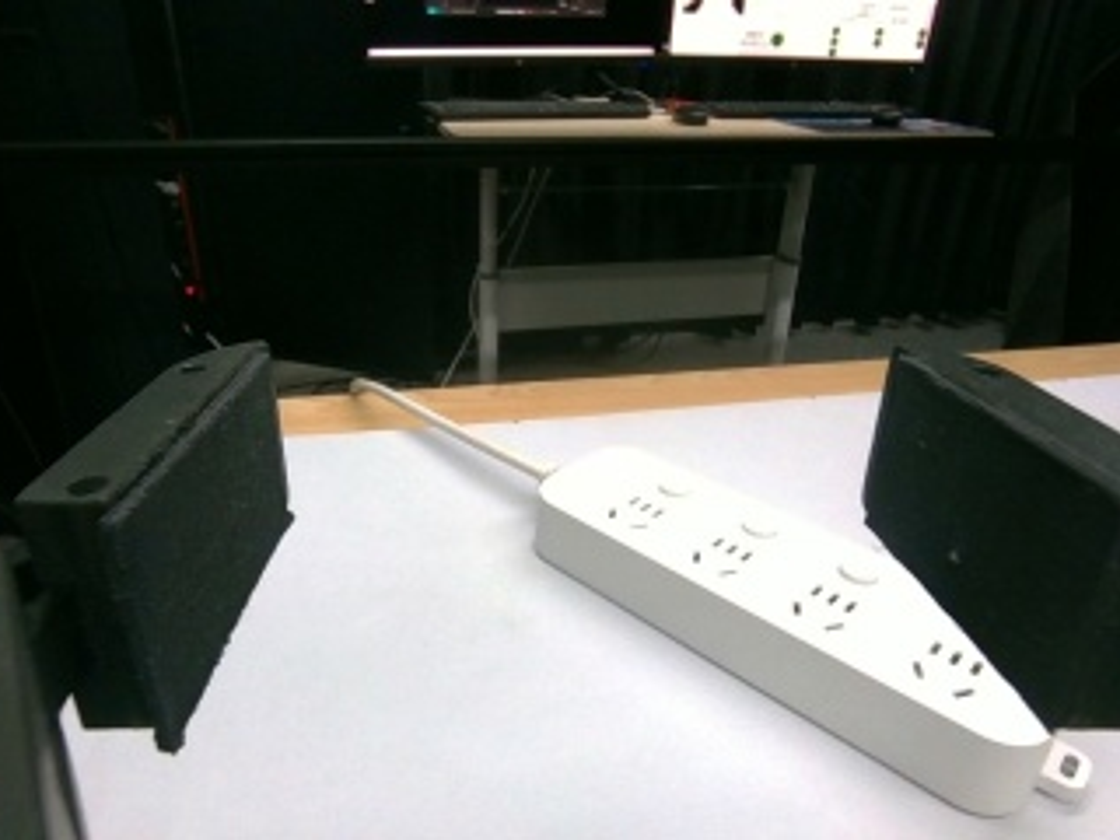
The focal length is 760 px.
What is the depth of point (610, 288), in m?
2.00
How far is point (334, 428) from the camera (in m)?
0.48
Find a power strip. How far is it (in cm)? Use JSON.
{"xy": [803, 614], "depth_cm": 26.4}
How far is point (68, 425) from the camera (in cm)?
138.1
